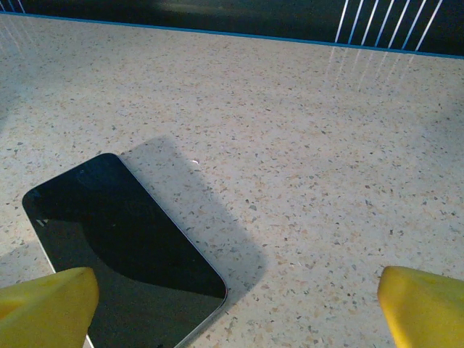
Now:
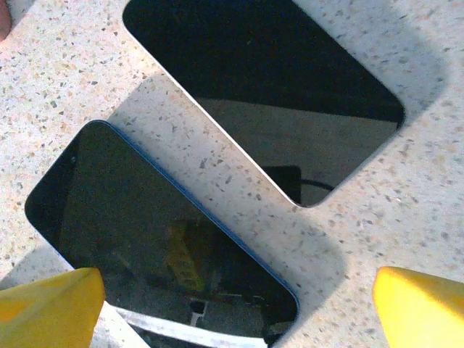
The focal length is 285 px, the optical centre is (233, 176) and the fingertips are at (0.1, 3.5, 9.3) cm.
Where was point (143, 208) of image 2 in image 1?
out of view
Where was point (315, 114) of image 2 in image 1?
[151, 286]
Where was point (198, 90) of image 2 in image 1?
[59, 258]
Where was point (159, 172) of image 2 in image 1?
out of view
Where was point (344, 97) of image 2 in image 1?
[178, 274]
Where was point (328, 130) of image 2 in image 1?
[161, 303]
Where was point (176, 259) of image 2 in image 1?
out of view
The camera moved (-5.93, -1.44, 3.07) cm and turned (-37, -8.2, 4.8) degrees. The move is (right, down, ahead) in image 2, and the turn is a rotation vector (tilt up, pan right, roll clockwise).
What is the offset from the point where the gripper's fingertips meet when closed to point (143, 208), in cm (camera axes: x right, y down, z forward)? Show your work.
In image 1: out of view, so can't triangulate
Depth ≈ 14.7 cm
Right of the camera = (x - centre x) * depth / focal length = (143 - 233) * 14.7 / 285 = -4.6 cm
Down from the camera = (y - centre y) * depth / focal length = (208 - 176) * 14.7 / 285 = 1.7 cm
From the fingertips = (right, down, depth) - fingertips = (-4.6, 1.7, 14.7) - (0.1, 3.5, 9.3) = (-4.7, -1.8, 5.4) cm
If I closed now, would that point be between the fingertips? no
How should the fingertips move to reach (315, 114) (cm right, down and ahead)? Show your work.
In image 1: (151, 286)
Lens distortion: small
Corrected for the turn = (151, 286) rotated by (37, 8.2, -4.8) degrees = (198, 99)
Shift in x = 198 - 315 = -117 px
Pixels from centre = 198 - 233 = -35 px
Depth = (focal length * move right - pixels from centre * move ahead) / shift = (285 * (-5.93) - (-35) * 3.07) / (-117) = (-1690.05 - (-107.45)) / (-117) = -1582.6 / (-117) = 13.5 cm
Right of the camera = (x - centre x) * depth / focal length = (315 - 233) * 13.5 / 285 = 3.9 cm
Down from the camera = (y - centre y) * depth / focal length = (114 - 176) * 13.5 / 285 = -2.9 cm
From the fingertips = (right, down, depth) - fingertips = (3.9, -2.9, 13.5) - (0.1, 3.5, 9.3) = (3.8, -6.4, 4.2) cm
If I closed now, would that point be between the fingertips? no
